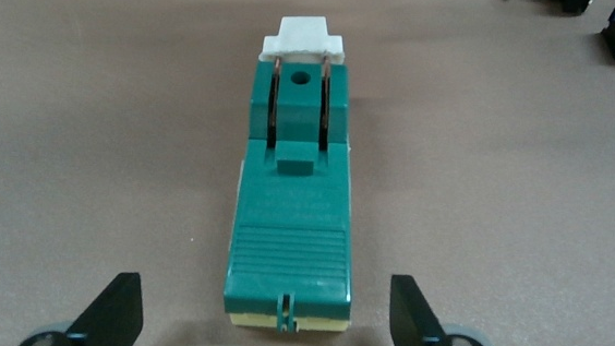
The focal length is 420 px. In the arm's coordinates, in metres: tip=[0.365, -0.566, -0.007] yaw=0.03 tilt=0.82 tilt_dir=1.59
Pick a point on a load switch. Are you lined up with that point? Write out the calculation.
Load switch: at (291, 200)
Going straight down, the gripper lands at: (265, 298)
Error right in the image: about 0.011 m
Error up in the image: about 0.026 m
Image right, in the arm's axes = (cos(yaw), sin(yaw)) = (cos(0.03), sin(0.03)) = (1.000, 0.030)
Image up, in the arm's axes = (-sin(yaw), cos(yaw)) = (-0.030, 1.000)
Move = error right * image right + error up * image up = 0.011 * (1.000, 0.030) + 0.026 * (-0.030, 1.000) = (0.010, 0.026) m
Target = tip + move = (0.365, -0.566) + (0.010, 0.026) = (0.375, -0.540) m
Length of the move = sqrt(0.010^2 + 0.026^2) = 0.028 m
Lined up (within 0.02 m)? 0.028 >= 0.02, so no
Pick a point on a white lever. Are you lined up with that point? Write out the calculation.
White lever: at (304, 40)
Going straight down, the gripper lands at: (265, 298)
Error right in the image: about 0.017 m
Error up in the image: about 0.101 m
Image right, in the arm's axes = (cos(yaw), sin(yaw)) = (cos(0.03), sin(0.03)) = (1.000, 0.030)
Image up, in the arm's axes = (-sin(yaw), cos(yaw)) = (-0.030, 1.000)
Move = error right * image right + error up * image up = 0.017 * (1.000, 0.030) + 0.101 * (-0.030, 1.000) = (0.014, 0.102) m
Target = tip + move = (0.365, -0.566) + (0.014, 0.102) = (0.379, -0.464) m
Length of the move = sqrt(0.014^2 + 0.102^2) = 0.103 m
Lined up (within 0.02 m)? 0.103 >= 0.02, so no
